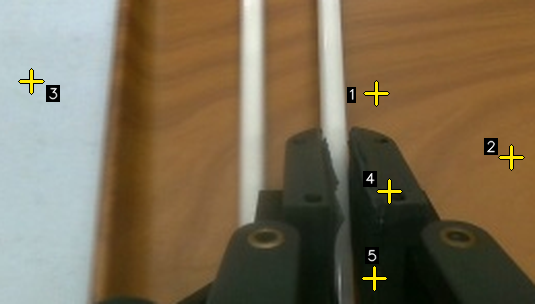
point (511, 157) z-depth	12 centimeters
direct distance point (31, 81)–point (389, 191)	11 centimeters
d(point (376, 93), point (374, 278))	7 centimeters
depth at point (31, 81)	13 centimeters
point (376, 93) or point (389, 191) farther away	point (376, 93)
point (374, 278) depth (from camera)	8 centimeters
